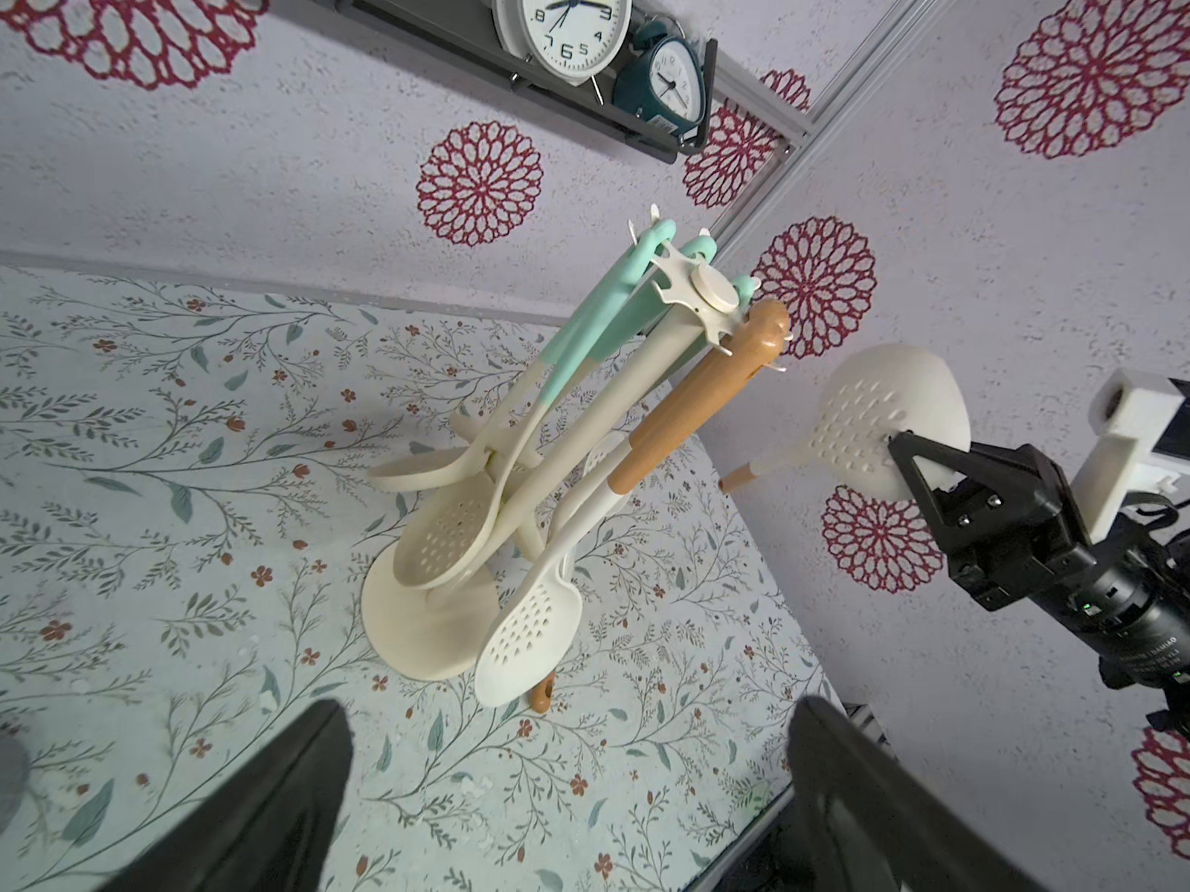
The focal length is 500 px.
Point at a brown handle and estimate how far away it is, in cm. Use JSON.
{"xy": [724, 373], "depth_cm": 23.7}
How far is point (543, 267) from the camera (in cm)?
79.3
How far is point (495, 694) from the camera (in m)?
0.390
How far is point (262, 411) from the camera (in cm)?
51.1
